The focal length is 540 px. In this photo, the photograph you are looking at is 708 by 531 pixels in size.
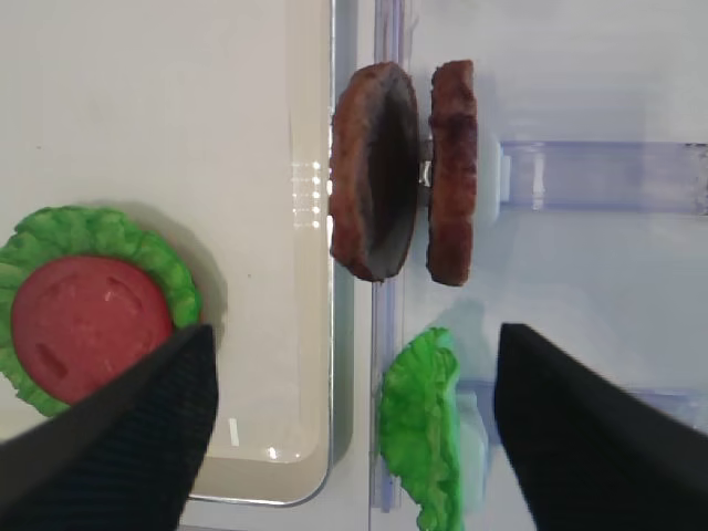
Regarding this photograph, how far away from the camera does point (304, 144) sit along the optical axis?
0.28 m

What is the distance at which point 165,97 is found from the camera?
0.28 meters

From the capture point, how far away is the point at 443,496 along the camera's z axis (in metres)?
0.20

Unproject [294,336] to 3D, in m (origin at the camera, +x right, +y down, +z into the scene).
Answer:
(-0.034, 0.049, 0.296)

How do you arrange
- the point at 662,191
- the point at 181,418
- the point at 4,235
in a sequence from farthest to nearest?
the point at 4,235 → the point at 662,191 → the point at 181,418

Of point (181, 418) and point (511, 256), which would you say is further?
point (511, 256)

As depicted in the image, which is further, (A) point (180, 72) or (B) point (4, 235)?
(B) point (4, 235)

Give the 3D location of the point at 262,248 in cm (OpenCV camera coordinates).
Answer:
(-5.1, 0.0, 29.0)

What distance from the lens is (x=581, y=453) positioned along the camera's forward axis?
0.268 ft

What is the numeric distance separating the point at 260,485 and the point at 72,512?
255 millimetres

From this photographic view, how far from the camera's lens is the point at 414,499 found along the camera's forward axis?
289 millimetres

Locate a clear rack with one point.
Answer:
[597, 177]

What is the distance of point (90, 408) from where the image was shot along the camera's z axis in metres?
0.08

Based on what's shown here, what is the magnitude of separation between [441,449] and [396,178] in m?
0.11

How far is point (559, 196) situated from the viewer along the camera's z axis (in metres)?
0.27

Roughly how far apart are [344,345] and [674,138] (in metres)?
0.19

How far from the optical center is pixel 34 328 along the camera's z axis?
0.28 meters

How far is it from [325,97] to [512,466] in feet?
0.68
